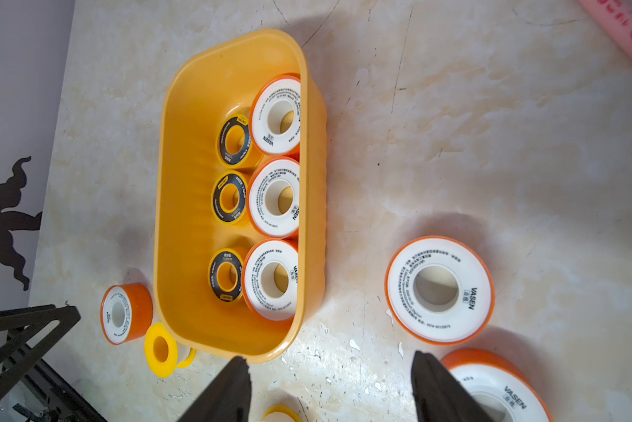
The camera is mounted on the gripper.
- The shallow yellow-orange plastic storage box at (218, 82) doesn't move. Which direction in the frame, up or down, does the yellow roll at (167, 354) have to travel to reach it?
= up
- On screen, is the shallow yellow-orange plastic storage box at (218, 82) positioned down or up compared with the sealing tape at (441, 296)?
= up
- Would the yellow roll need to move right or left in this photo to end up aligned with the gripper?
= right
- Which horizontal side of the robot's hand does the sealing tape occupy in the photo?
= right
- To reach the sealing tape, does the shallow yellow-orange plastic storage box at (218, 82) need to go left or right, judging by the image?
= right
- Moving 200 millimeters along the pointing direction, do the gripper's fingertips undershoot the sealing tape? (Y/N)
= N.
